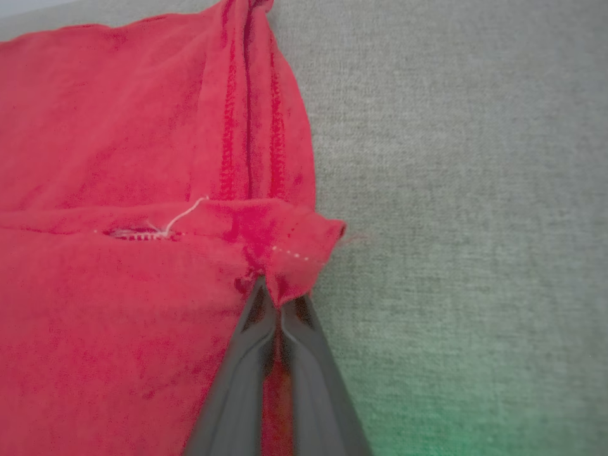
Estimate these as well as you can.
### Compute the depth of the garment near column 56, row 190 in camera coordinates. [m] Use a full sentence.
The garment near column 56, row 190 is at a depth of 0.114 meters.

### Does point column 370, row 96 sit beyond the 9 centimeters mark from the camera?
Yep.

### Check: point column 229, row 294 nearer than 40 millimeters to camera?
Nope.

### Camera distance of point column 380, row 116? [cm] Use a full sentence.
Point column 380, row 116 is at a depth of 13.2 centimeters.

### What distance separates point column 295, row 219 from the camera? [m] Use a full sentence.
Relative to the camera, point column 295, row 219 sits at a depth of 0.096 meters.

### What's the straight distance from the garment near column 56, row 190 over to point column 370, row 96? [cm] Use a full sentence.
A string stretched from the garment near column 56, row 190 to point column 370, row 96 would measure 13.6 centimeters.

